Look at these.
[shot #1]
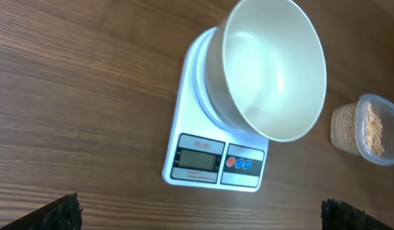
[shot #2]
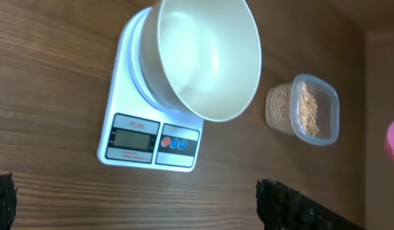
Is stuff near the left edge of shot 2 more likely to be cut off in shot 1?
No.
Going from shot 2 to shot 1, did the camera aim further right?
No.
